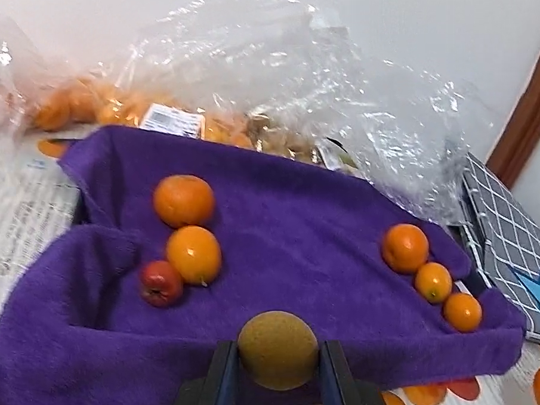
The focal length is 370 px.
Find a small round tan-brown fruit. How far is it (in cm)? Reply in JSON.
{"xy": [278, 349], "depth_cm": 11.5}
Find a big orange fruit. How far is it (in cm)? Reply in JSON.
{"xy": [184, 200], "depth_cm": 23.1}
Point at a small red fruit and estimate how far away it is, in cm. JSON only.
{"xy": [160, 284], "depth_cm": 17.9}
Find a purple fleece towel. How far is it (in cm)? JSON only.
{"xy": [284, 231], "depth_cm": 29.5}
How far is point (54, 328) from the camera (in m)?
0.12
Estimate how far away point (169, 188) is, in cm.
23.1
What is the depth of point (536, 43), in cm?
50.2
